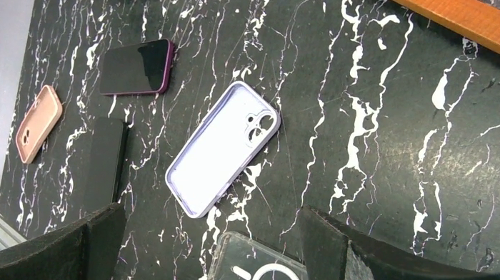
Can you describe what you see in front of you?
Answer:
I see a dark, marbled surface with a pale purple phone case lying near the middle. A dark phone with a purplish edge, a flat black object and a peach-coloured case are to the left, and a dark item with a ring on it is at the bottom. Part of an orange-brown object shows in the top right corner, and dark gripper fingers are at the bottom edge.
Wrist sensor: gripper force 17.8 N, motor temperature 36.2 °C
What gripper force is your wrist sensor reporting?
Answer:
The gripper force is 17.8 N.
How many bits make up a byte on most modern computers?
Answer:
Eight bits
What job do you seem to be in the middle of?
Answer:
Handling phones and phone cases
The length of the purple case located at column 223, row 146 is what?
Answer:
It comes to about 6.0 inches.
i need the depth for the black phone located at column 104, row 167
Answer:
Roughly 18.0 inches from the viewpoint.
How far is the purple case located at column 223, row 146 from the pink case located at column 38, row 122?
Answer:
Roughly 17.1 inches in a straight line.
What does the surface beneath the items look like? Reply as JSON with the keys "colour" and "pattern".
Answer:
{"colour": "black with white", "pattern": "marbled veins"}
